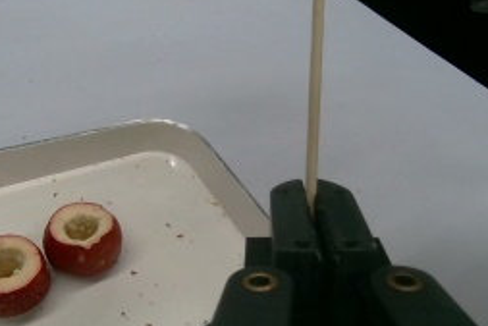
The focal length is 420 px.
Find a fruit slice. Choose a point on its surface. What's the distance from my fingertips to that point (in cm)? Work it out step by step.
Where the fingertips would meet: pixel (300, 218), depth ≈ 11.4 cm
Fruit slice: pixel (4, 276), depth ≈ 15.6 cm
Forward = object depth - fingertip depth = 15.6 - 11.4 = 4.2 cm
Right of the fingertips ≈ -10.7 cm
Down from the fingertips ≈ 2.5 cm
Total distance = sqrt(forward^2 + right^2 + down^2) = sqrt(4.2^2 + (-10.7)^2 + 2.5^2) = 11.8 cm
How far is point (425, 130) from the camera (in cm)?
33.2
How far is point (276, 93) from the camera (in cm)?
32.1
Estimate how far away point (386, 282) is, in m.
0.065
